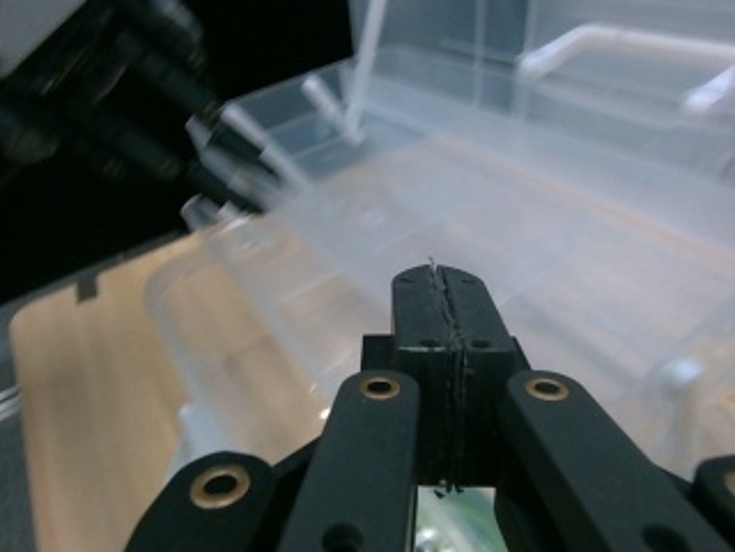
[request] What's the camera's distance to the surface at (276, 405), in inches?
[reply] 14.5 in
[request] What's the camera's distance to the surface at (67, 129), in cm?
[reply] 21.2 cm
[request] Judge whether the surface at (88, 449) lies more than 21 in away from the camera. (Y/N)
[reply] N
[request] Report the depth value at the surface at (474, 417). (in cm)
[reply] 8.3 cm
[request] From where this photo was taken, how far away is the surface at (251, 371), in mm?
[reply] 397 mm
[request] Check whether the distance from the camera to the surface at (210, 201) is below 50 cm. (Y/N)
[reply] Y
